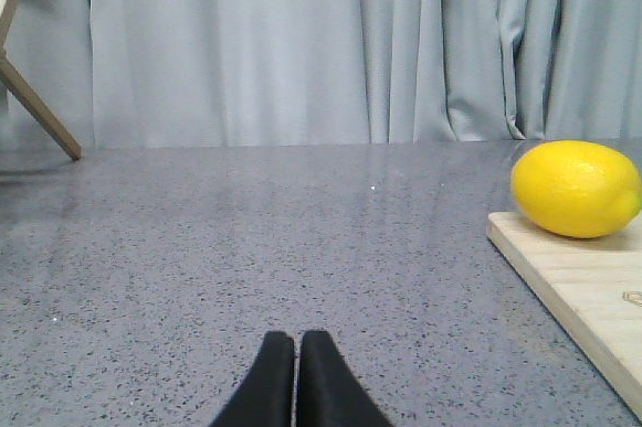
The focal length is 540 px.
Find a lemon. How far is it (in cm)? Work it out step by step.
Pixel: (578, 188)
Edge pixels: (577, 140), (577, 237)
Span in the image = 237 - 140 = 97 px
True span ~ 6.5 cm
Distance from the camera = focal length * true span / span in the image = 540 * 6.5 / 97 = 36.2 cm
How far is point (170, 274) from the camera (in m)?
0.385
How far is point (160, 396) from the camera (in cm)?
26.1
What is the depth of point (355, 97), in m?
0.727
